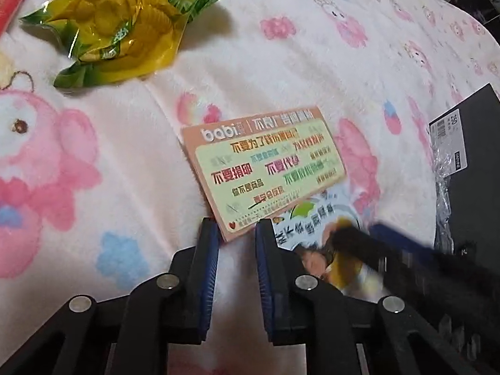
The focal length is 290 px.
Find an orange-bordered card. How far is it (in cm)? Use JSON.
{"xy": [263, 171], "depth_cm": 14.4}
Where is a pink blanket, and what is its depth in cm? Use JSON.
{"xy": [282, 60], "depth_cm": 19.0}
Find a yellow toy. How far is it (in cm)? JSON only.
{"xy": [334, 250], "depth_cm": 14.4}
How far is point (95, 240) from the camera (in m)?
0.088
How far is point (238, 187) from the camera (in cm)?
13.4
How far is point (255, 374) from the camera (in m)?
0.097
